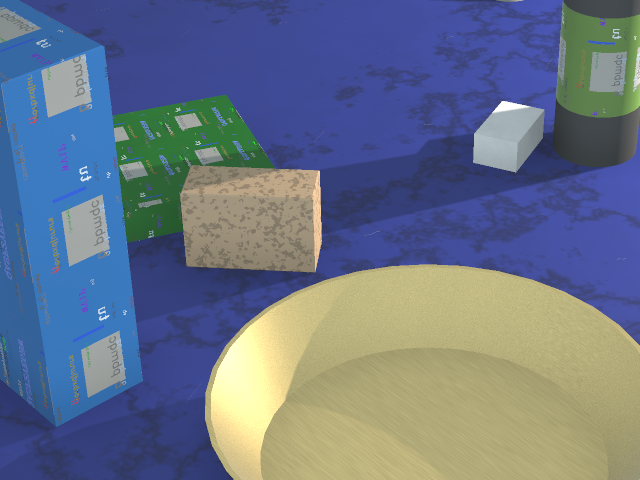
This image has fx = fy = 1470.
The Euclidean distance from the block @ (508, 136) to the spot at (593, 479) measures 333 mm.
A string stretched from the box @ (252, 218) to the spot at (484, 129) would measure 211 mm.
In the real scene, the spot at (604, 333) and the spot at (389, 244) are separated by 195 mm, point to point.
The depth at the box @ (252, 218) is 925 mm.
Relative to the camera, the block @ (508, 136) sits at a depth of 1037 mm.
